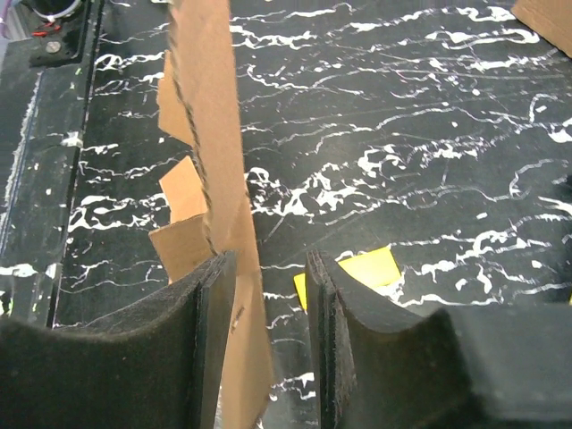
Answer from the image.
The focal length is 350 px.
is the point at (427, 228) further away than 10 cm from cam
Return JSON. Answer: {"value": true}
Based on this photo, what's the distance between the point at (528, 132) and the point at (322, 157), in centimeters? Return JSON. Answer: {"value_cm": 20.8}
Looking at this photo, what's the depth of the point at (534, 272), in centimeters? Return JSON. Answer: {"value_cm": 30.0}
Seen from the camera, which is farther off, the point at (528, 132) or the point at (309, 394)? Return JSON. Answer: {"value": "point at (528, 132)"}
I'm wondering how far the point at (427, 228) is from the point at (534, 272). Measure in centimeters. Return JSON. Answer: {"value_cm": 9.4}
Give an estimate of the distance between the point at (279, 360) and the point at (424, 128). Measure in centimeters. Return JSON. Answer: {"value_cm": 26.9}
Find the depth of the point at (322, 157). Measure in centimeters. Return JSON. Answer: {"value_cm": 36.3}
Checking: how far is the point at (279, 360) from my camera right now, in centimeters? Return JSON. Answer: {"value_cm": 29.7}
